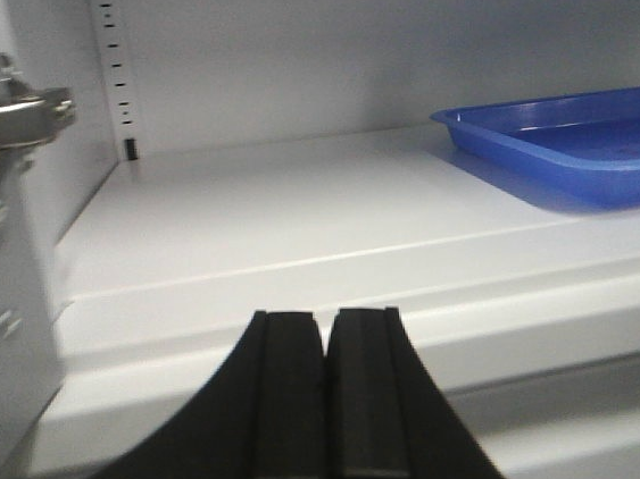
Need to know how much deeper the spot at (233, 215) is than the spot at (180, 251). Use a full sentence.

Along the viewing axis, the spot at (233, 215) lies beyond the spot at (180, 251) by 0.062 m.

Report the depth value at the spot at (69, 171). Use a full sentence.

From the lens, the spot at (69, 171) is about 0.402 m away.

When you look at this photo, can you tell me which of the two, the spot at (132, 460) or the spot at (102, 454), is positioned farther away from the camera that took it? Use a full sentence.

Comparing the spot at (102, 454) and the spot at (132, 460), the more distant object is the spot at (102, 454).

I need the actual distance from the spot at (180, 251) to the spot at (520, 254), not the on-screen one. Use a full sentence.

A straight line from the spot at (180, 251) to the spot at (520, 254) would be 0.195 m long.

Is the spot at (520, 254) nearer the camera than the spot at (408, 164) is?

yes

